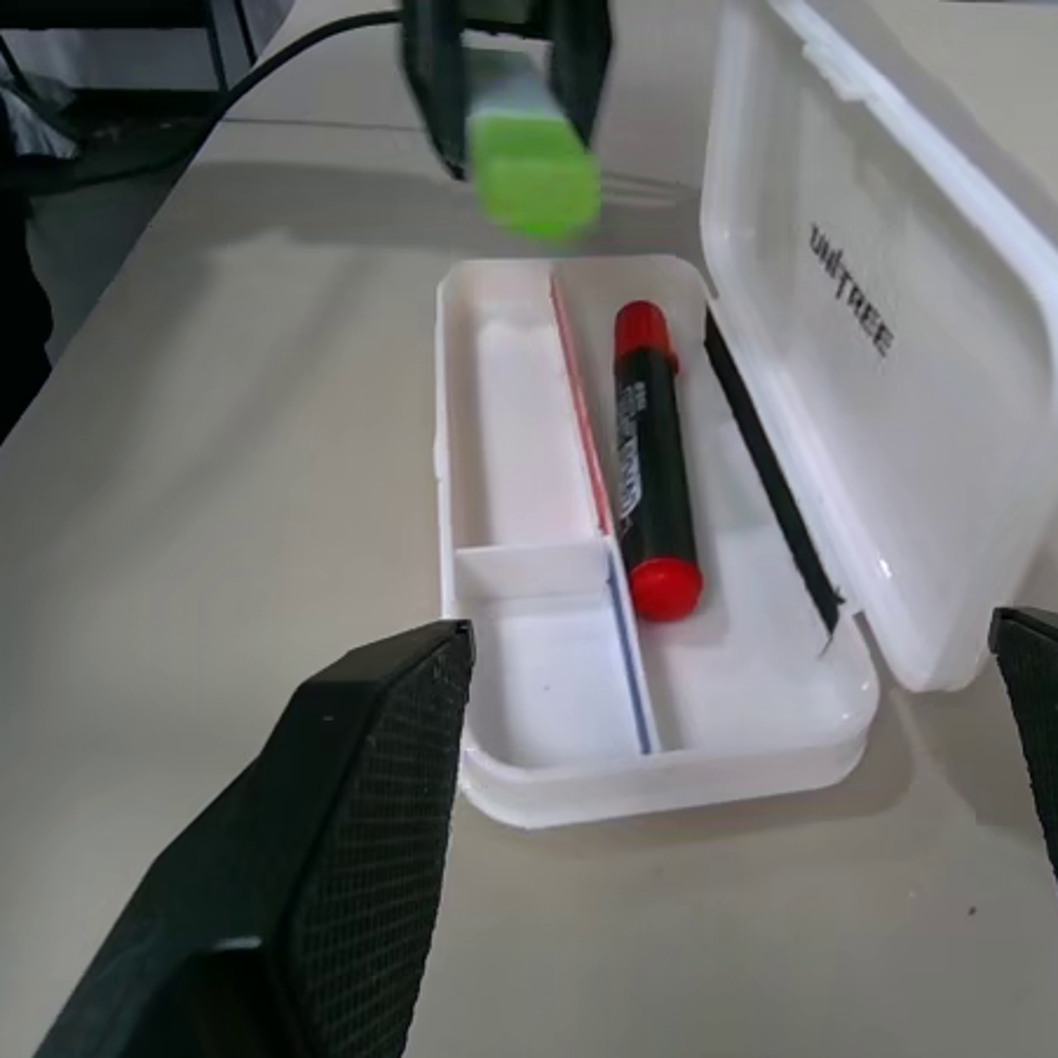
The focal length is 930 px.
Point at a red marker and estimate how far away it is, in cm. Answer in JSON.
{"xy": [658, 538], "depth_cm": 20.8}
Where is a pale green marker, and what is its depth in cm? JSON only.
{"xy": [538, 177], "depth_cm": 22.7}
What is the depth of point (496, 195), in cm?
22.8
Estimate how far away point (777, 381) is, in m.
0.250
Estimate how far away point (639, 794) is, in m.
0.173
